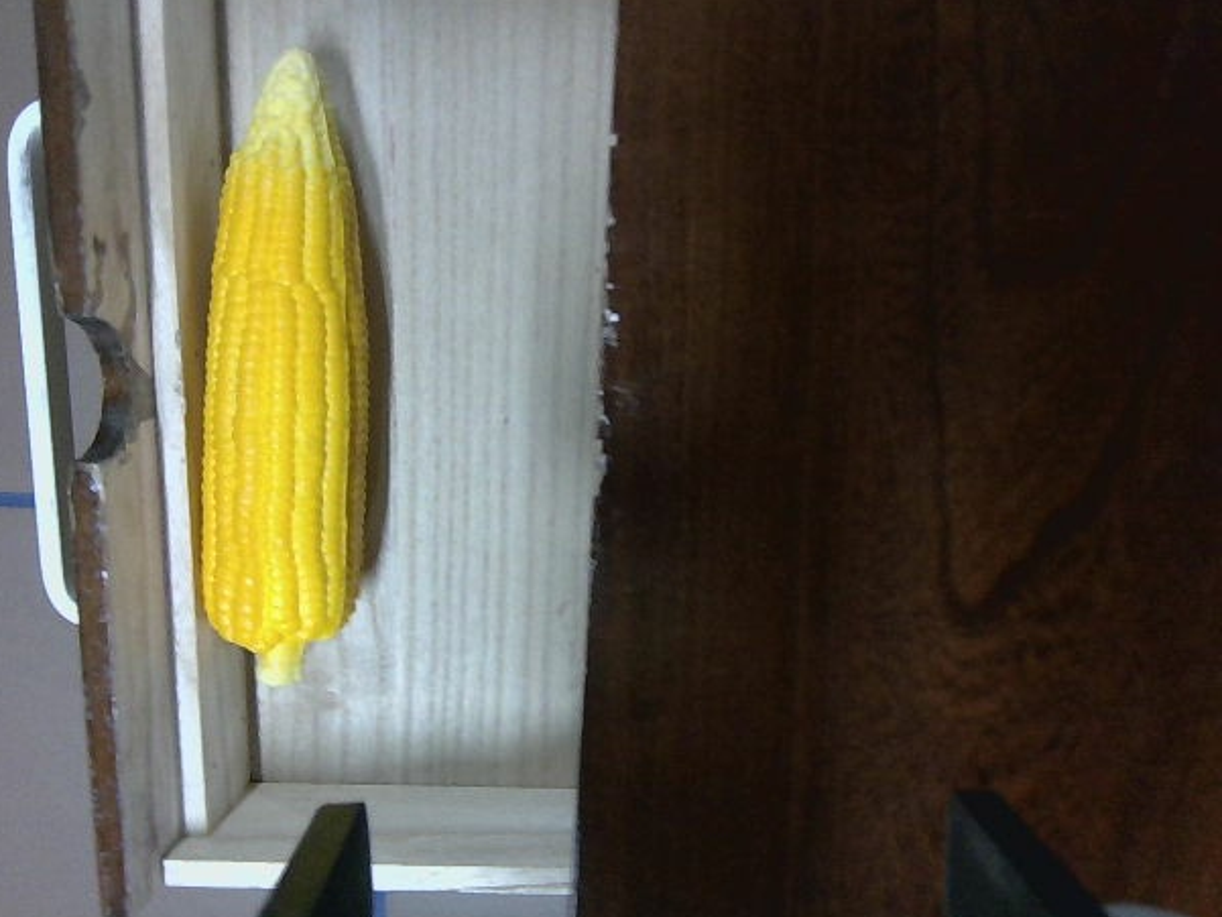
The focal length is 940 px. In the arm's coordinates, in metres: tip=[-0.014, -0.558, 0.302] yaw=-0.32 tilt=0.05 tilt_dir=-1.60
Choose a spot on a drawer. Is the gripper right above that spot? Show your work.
Drawer: pixel (438, 710)
Where the gripper would land: (628, 696)
Offset right in the image ~ -0.059 m
Offset up in the image ~ -0.048 m
Image right, in the arm's axes = (cos(yaw), sin(yaw)) = (cos(-0.32), sin(-0.32)) = (0.949, -0.315)
Image up, in the arm's axes = (-sin(yaw), cos(yaw)) = (0.315, 0.949)
Move = offset right * image right + offset up * image up = -0.059 * (0.949, -0.315) + (-0.048) * (0.315, 0.949) = (-0.071, -0.027) m
Target = tip + move = (-0.014, -0.558) + (-0.071, -0.027) = (-0.085, -0.585) m
Length of the move = sqrt((-0.071)**2 + (-0.027)**2) = 0.076 m
Lined up (within 0.02 m)? 0.076 >= 0.02, so no
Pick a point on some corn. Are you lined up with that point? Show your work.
Corn: pixel (283, 454)
Where the gripper would land: (628, 696)
Offset right in the image ~ -0.094 m
Offset up in the image ~ 0.047 m
Image right, in the arm's axes = (cos(yaw), sin(yaw)) = (cos(-0.32), sin(-0.32)) = (0.949, -0.315)
Image up, in the arm's axes = (-sin(yaw), cos(yaw)) = (0.315, 0.949)
Move = offset right * image right + offset up * image up = -0.094 * (0.949, -0.315) + 0.047 * (0.315, 0.949) = (-0.074, 0.074) m
Target = tip + move = (-0.014, -0.558) + (-0.074, 0.074) = (-0.088, -0.484) m
Length of the move = sqrt((-0.074)**2 + 0.074**2) = 0.105 m
Lined up (within 0.02 m)? 0.105 >= 0.02, so no
